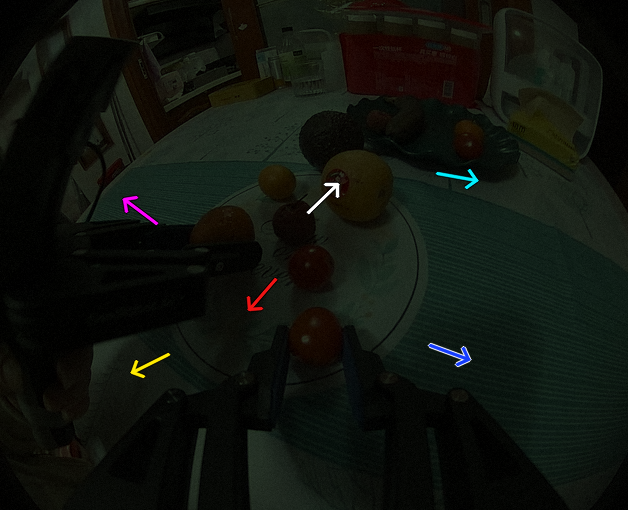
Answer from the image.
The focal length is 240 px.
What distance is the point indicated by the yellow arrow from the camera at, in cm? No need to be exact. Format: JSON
{"answer_cm": 13}
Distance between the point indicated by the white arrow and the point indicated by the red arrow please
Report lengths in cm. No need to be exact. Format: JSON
{"answer_cm": 10}
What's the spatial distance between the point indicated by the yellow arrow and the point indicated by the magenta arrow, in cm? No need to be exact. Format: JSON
{"answer_cm": 32}
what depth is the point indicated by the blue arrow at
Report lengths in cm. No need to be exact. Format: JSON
{"answer_cm": 11}
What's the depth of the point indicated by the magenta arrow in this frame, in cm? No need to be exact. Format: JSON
{"answer_cm": 30}
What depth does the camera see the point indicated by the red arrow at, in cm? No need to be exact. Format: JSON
{"answer_cm": 15}
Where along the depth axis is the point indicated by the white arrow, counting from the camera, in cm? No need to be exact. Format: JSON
{"answer_cm": 15}
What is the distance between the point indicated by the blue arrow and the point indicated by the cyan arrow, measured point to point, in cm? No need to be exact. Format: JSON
{"answer_cm": 19}
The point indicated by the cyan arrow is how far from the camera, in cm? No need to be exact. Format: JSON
{"answer_cm": 20}
